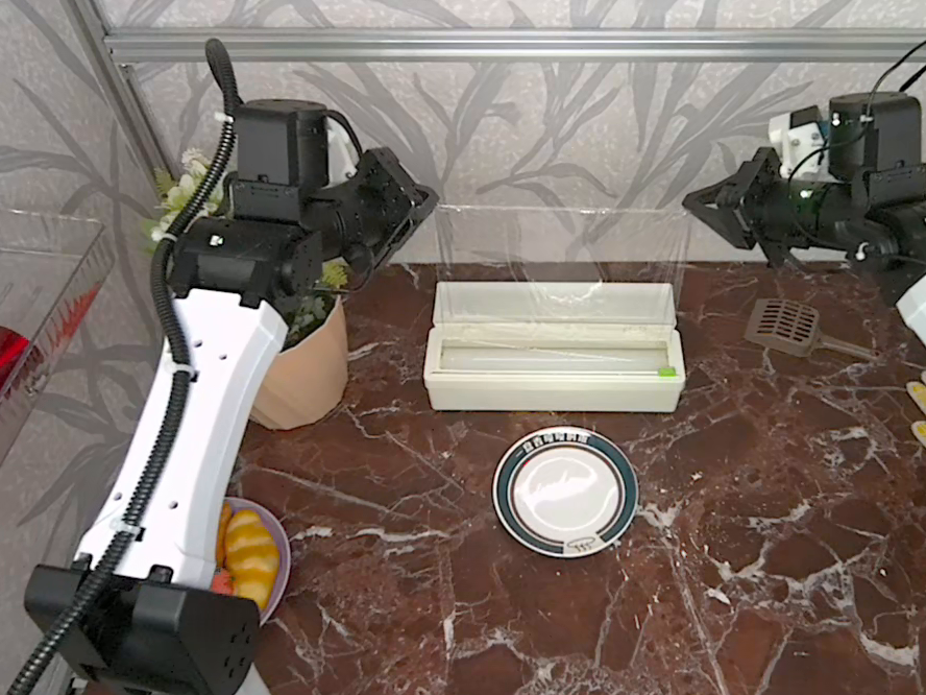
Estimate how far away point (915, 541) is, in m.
0.943
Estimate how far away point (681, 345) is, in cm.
103.8
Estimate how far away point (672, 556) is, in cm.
92.9
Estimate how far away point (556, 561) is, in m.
0.911
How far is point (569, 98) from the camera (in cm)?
105.3
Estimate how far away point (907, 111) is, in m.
0.566
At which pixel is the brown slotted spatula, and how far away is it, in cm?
(788, 326), 112.8 cm
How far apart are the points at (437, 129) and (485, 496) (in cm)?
51.1
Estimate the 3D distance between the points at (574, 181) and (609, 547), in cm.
54.1
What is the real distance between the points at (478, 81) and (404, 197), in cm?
45.1
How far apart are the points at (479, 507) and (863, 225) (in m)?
0.588
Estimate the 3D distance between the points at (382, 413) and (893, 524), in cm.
67.9
